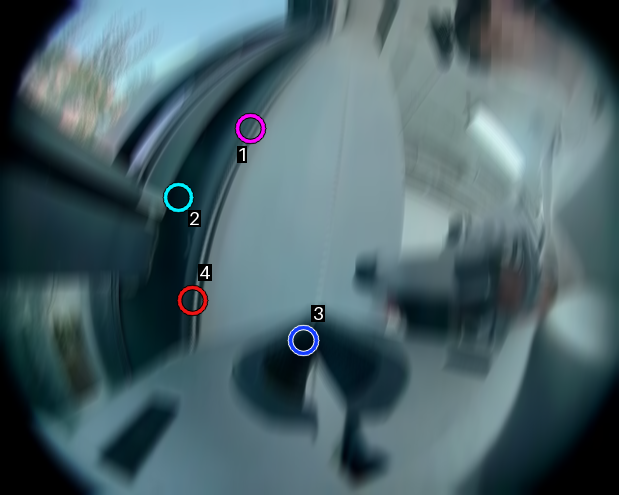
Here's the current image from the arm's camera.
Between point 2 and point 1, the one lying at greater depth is point 1.
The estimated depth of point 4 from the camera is 12.6 cm.
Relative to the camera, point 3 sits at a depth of 8.7 cm.
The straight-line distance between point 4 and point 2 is 11.2 cm.
